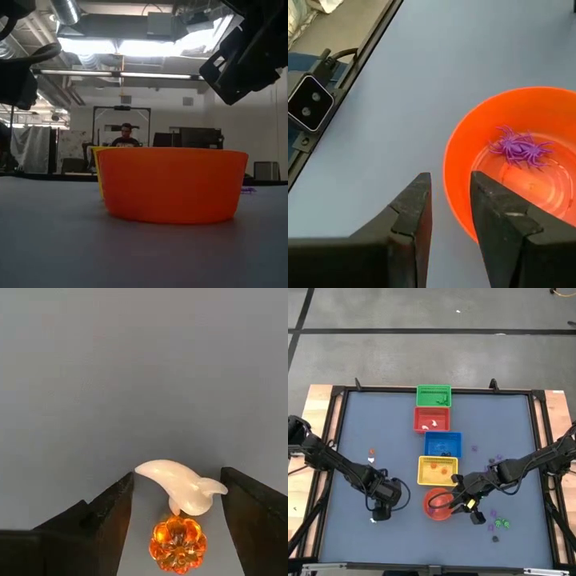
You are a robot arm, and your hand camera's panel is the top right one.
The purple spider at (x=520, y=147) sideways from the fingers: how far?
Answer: right by 6.4 centimetres
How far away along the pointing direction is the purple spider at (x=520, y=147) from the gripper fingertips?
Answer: 9.1 centimetres
